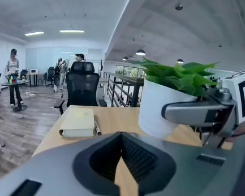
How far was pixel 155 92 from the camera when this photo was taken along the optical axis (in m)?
0.135

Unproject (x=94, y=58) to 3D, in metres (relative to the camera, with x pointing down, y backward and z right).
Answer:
(-2.401, -4.670, -1.721)

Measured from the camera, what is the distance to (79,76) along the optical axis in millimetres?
1171

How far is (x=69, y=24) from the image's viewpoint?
10.169ft

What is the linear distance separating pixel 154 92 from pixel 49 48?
5.898 m

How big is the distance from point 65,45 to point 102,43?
7.246 ft

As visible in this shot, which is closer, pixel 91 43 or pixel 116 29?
pixel 116 29

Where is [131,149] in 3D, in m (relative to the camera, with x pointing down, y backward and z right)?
(0.054, -0.083, 0.010)

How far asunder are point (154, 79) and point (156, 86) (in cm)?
1.7

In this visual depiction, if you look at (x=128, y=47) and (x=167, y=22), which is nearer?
(x=167, y=22)

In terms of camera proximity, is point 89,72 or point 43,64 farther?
point 43,64

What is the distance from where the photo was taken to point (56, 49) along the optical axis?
3562 mm

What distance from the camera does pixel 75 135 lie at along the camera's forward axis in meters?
0.342

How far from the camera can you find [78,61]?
1.098 metres

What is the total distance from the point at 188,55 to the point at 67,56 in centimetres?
756.3

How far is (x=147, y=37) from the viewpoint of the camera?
4.267 meters

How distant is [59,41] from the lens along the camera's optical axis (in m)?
3.448
